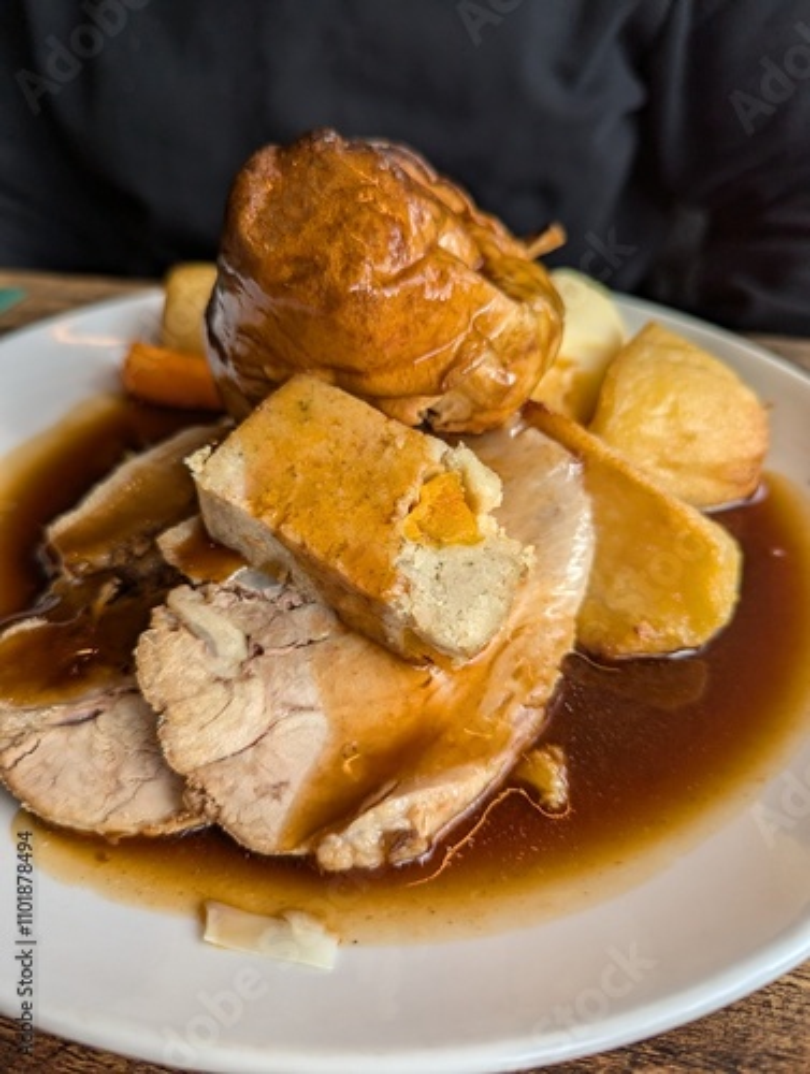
What's the depth to the sliced carrot? Roughly is fine.
0.61 m.

I need the depth offset of point (74, 207) relative to point (239, 913), please. Roughly is fine.
0.35 m.

I want to know how far the sliced roast pork @ (362, 705) is from the camera. Roughly is fine.
0.44 m.

Depth order question: does point (61, 542) come after point (273, 684) going away from the camera?
Yes.

Based on this photo, what's the distance between the sliced roast pork @ (362, 705) and point (61, 542)? Roughly is fine.
0.13 m.

